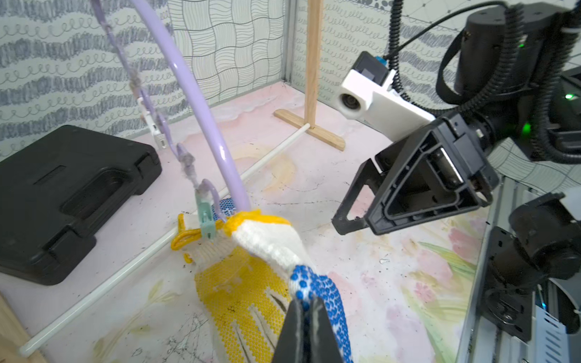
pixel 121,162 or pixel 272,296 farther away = Pixel 121,162.
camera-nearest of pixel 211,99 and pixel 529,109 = Pixel 529,109.
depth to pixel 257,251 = 4.5 inches.
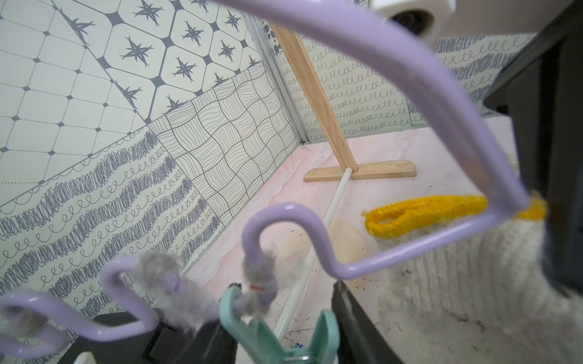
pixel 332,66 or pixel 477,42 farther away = Pixel 332,66.
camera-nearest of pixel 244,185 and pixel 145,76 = Pixel 145,76.
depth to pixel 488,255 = 3.2 inches.
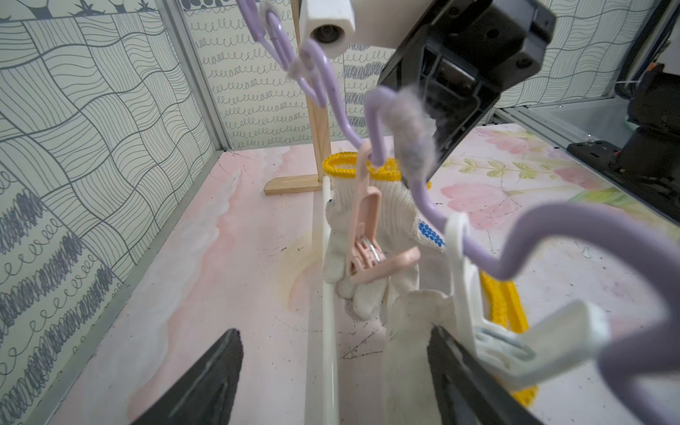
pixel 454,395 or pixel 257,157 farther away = Pixel 257,157.
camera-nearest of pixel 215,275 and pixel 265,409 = Pixel 265,409.
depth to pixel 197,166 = 21.1 inches.
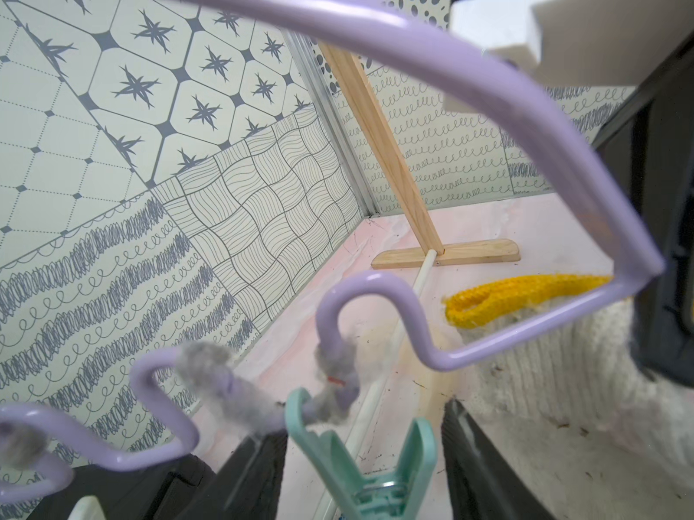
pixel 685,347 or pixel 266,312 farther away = Pixel 266,312.
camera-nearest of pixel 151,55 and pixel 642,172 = Pixel 642,172.
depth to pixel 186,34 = 18.1 inches.
